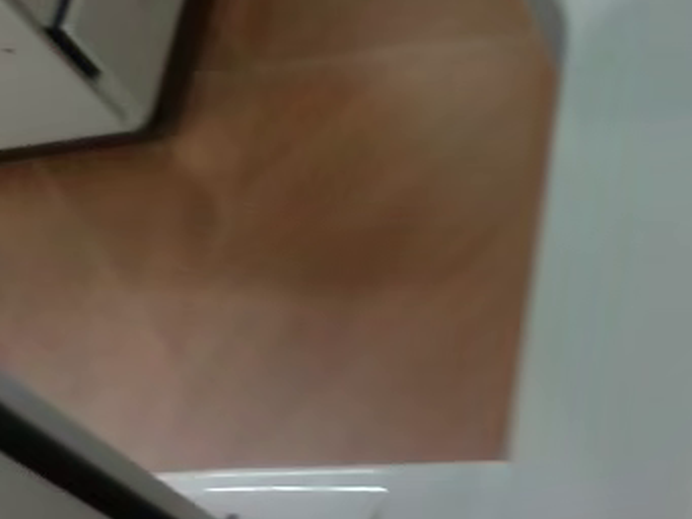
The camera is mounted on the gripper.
Question: which is nearer, the point at 283,84 or the point at 449,252
Answer: The point at 449,252

Question: is the point at 335,453 more distant from the lens than the point at 55,357
True or false?
Answer: False

Question: From where this photo was taken, how far away is the point at 155,384?
Answer: Approximately 1.158 metres

